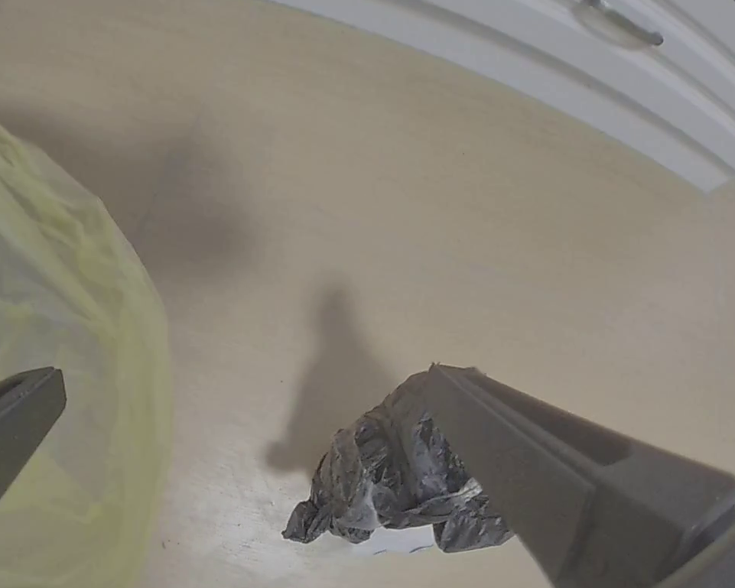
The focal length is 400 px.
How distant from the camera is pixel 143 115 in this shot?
0.32 meters

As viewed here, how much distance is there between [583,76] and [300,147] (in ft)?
1.20

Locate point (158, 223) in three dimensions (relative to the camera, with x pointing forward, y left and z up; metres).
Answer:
(0.313, 0.181, 0.056)

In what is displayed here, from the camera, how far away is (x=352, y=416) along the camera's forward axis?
0.35 meters

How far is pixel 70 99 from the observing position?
0.29m

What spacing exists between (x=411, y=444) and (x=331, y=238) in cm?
21.0

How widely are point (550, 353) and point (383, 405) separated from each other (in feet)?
0.81

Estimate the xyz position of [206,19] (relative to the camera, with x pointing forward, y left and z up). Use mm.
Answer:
(361, 175, 318)

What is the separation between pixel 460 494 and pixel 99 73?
47.4 cm

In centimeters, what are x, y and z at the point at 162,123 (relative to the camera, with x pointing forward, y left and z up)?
(32.6, 19.6, 16.2)

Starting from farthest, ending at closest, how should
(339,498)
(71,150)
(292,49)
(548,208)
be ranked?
(548,208) > (292,49) > (71,150) > (339,498)

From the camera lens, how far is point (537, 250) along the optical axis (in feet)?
1.47

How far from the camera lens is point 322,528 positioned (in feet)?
0.83

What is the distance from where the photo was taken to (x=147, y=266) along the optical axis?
1.000 ft

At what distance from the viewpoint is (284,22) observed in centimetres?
39.5

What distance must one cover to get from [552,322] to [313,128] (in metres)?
0.32

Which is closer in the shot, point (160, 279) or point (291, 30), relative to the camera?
point (160, 279)

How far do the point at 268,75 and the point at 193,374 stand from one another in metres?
0.31

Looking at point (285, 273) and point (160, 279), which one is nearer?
point (160, 279)

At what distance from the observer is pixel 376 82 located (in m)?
0.42

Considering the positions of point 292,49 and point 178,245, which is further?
point 292,49

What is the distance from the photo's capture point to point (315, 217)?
36.5 cm

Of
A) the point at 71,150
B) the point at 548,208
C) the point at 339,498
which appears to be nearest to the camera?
the point at 339,498
